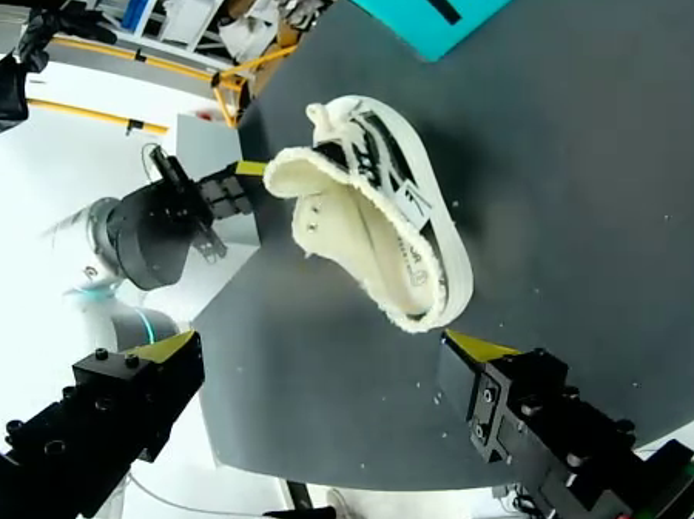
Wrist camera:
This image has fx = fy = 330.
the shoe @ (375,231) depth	10 inches
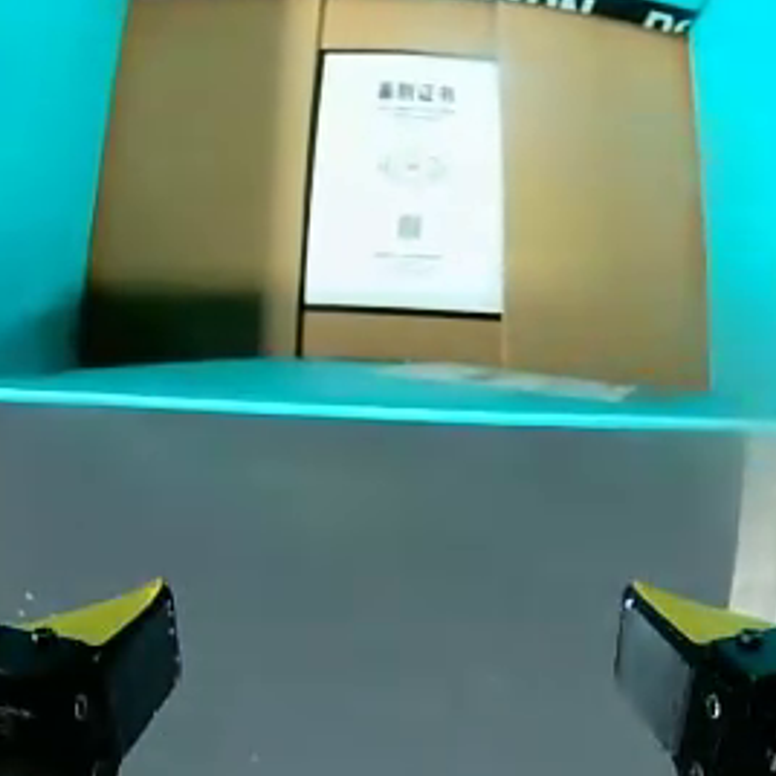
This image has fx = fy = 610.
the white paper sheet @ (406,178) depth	14 inches
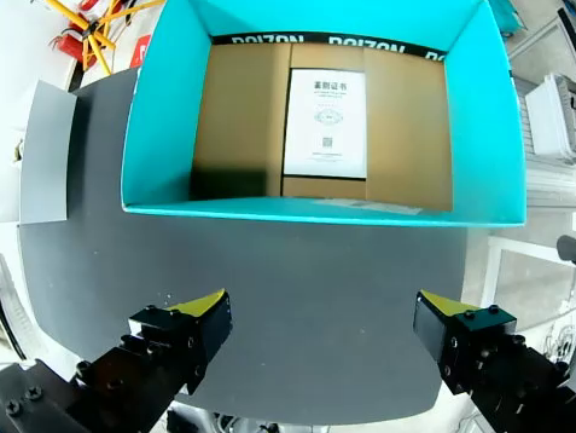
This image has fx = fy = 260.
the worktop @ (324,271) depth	14 inches
